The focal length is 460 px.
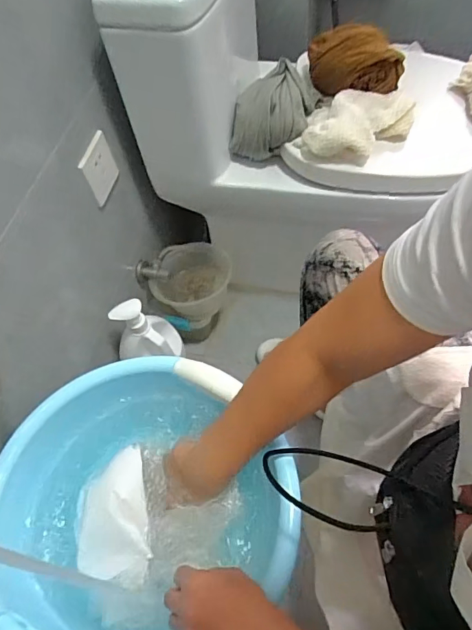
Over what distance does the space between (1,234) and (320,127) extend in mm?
545

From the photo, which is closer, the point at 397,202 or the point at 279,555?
the point at 279,555

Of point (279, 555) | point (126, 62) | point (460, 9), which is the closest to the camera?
point (279, 555)

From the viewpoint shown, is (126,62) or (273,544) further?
(126,62)

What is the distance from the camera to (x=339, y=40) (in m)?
0.76

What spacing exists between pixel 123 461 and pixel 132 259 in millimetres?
485

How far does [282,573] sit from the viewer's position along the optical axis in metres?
0.46

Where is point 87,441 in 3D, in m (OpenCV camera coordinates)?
(-0.190, 0.163, 0.592)

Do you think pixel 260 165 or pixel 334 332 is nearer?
pixel 334 332

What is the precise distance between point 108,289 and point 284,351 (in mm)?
586

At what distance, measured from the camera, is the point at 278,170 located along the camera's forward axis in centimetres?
81.5

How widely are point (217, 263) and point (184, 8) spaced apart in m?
0.51

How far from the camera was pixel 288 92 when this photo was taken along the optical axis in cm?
76.2

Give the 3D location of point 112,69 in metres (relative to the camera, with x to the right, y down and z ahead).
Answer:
(-0.181, -0.360, 0.687)

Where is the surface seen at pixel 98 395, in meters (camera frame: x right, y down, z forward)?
(-0.173, 0.102, 0.584)

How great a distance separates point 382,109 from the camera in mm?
742

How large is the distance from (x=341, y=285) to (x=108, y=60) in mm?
464

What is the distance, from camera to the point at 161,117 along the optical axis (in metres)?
0.78

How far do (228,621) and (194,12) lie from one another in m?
0.75

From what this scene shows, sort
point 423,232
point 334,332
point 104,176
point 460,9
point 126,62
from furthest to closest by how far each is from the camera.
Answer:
1. point 460,9
2. point 104,176
3. point 126,62
4. point 334,332
5. point 423,232

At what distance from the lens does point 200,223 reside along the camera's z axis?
987 millimetres

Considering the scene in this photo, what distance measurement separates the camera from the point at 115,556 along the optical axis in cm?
52.4

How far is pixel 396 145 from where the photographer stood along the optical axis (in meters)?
0.77
